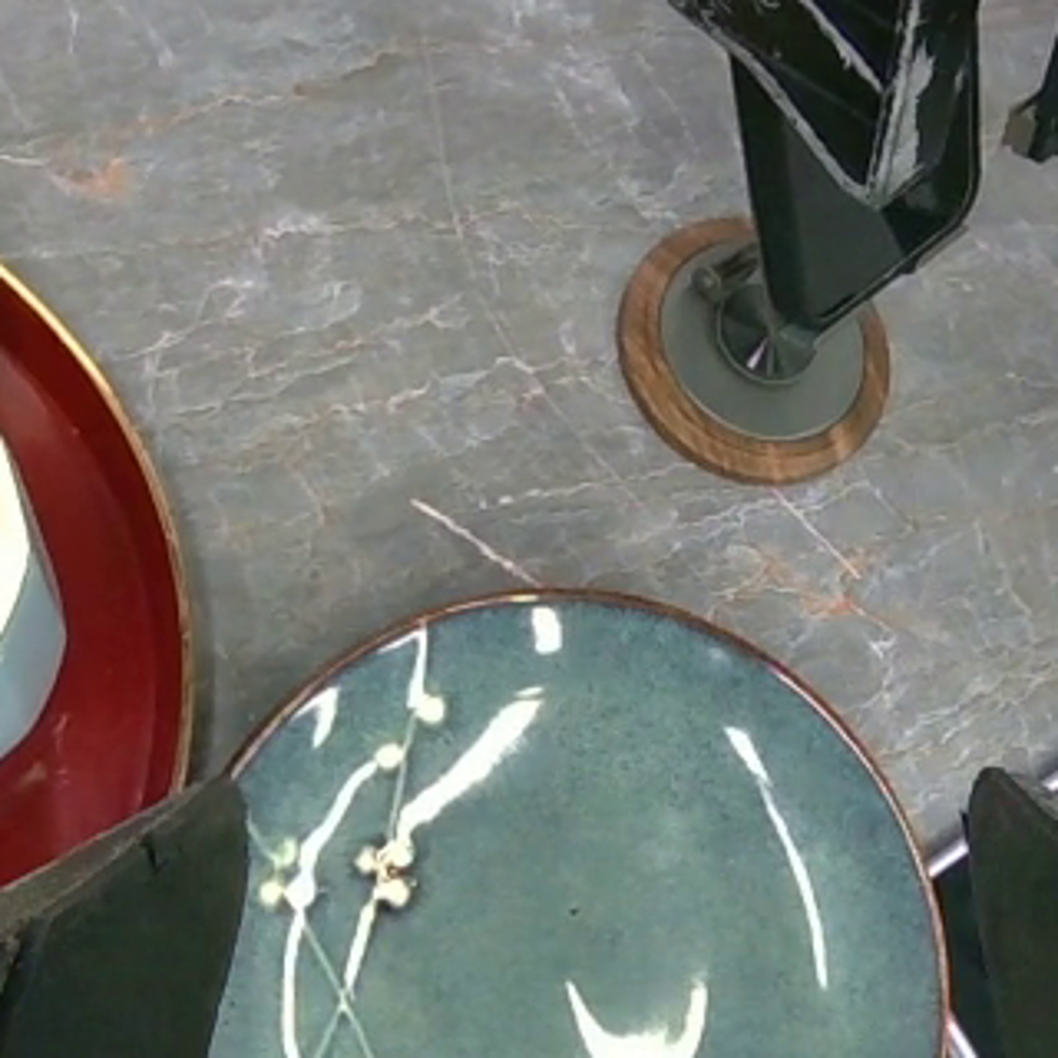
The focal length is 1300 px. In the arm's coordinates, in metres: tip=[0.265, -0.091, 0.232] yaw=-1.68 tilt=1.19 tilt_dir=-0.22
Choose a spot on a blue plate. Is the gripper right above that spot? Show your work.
Blue plate: at (596, 867)
Going straight down, the gripper lands at: (401, 933)
Offset right in the image ≈ 0.053 m
Offset up in the image ≈ 0.019 m
Image right, in the arm's axes = (cos(yaw), sin(yaw)) = (cos(-1.68), sin(-1.68)) = (-0.109, -0.994)
Image up, in the arm's axes = (-sin(yaw), cos(yaw)) = (0.994, -0.109)
Move = offset right * image right + offset up * image up = 0.053 * (-0.109, -0.994) + 0.019 * (0.994, -0.109) = (0.013, -0.055) m
Target = tip + move = (0.265, -0.091) + (0.013, -0.055) = (0.278, -0.146) m
Length of the move = sqrt(0.013^2 + (-0.055)^2) = 0.057 m
Lined up (within 0.02 m)? 0.057 >= 0.02, so no
